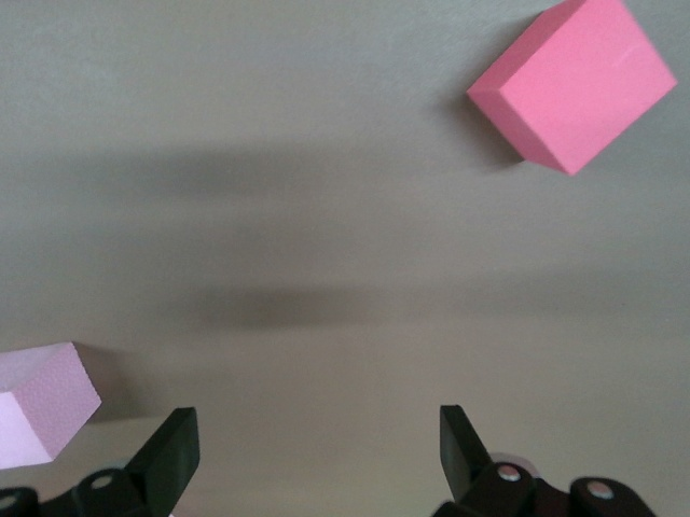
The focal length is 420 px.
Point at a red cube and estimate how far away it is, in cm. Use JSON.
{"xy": [571, 81], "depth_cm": 19.0}
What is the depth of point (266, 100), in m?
0.249
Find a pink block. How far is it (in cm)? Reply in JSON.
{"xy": [38, 405], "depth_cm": 27.4}
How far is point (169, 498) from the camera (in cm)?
12.5
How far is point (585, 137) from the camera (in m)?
0.198
